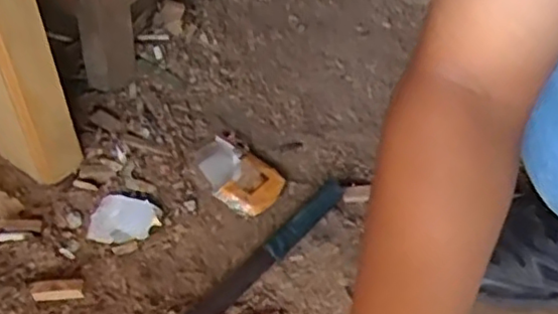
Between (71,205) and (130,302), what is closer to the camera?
(130,302)

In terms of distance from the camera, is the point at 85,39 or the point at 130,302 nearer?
the point at 130,302

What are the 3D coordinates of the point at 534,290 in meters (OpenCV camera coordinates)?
(0.219, 0.115, 0.565)

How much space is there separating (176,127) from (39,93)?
6.89 inches

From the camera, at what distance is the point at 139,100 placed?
0.80 meters

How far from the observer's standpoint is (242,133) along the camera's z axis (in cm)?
78.1

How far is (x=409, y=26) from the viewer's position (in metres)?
0.95

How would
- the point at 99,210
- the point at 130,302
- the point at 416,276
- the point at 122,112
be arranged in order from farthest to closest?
the point at 122,112 → the point at 99,210 → the point at 130,302 → the point at 416,276

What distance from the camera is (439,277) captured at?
0.35 m

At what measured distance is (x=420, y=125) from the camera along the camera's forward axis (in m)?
0.38

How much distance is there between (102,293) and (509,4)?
458 mm

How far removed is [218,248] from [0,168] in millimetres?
277

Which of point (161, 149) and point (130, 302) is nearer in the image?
point (130, 302)

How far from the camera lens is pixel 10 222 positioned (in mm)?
679

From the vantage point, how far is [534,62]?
0.38 m

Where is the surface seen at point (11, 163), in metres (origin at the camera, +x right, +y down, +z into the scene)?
(-0.308, 0.007, 0.740)

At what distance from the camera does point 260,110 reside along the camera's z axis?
81.7 cm

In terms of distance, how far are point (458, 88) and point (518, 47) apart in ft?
0.12

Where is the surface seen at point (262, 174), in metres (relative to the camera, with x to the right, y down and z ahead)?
(-0.019, 0.020, 0.719)

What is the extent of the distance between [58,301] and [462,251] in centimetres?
41.5

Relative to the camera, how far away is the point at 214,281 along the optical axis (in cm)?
64.5

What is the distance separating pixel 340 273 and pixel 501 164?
11.33 inches

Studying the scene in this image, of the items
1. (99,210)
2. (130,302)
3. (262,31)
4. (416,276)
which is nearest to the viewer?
(416,276)
